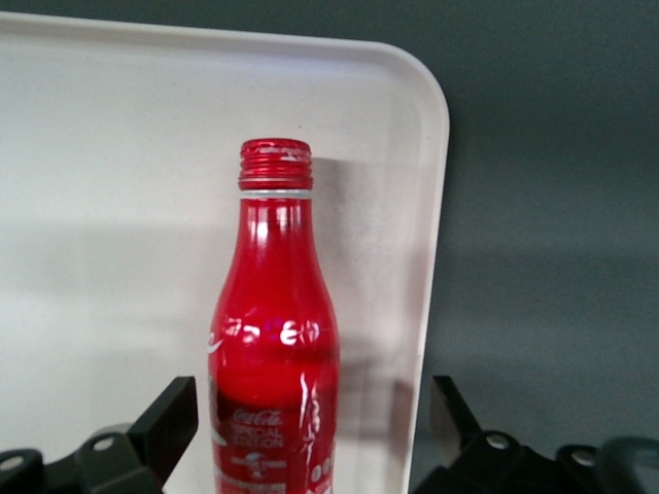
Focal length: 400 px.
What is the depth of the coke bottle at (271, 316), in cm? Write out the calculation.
True size: about 4.4 cm
Edge pixels: (214, 316), (334, 316)
Size in pixels = 334 - 214 = 120 px
Distance from the camera = focal length * true size / size in pixels = 400 * 4.4 / 120 = 14.7 cm
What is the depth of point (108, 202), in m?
0.188
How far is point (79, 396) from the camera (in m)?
0.197
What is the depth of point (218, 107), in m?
0.184
